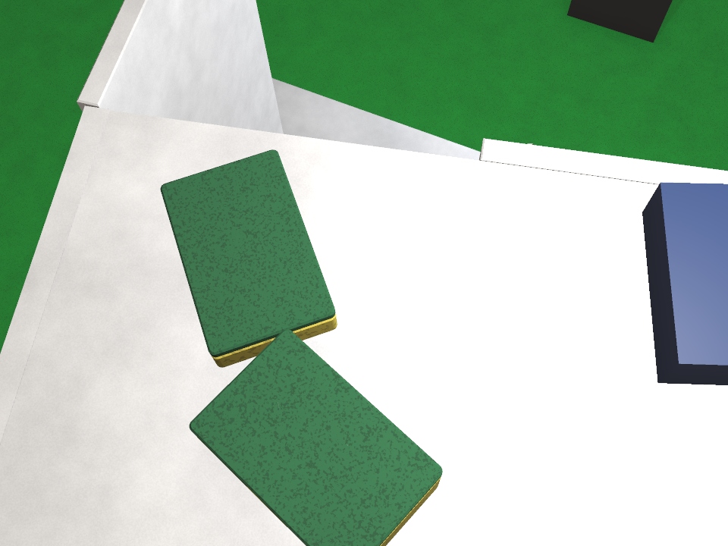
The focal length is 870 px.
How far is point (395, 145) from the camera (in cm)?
111.3
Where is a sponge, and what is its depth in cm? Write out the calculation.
Location: (316, 449)
Endpoints: (234, 379), (399, 529)
Size in the image = √((399 - 234)² + (529 - 379)²) = 223 px
True size ≈ 9.9 cm
Distance = focal length · true size / size in the image = 870 · 9.9 / 223 = 38.6 cm
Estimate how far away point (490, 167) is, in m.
0.479
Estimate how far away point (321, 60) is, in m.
2.199
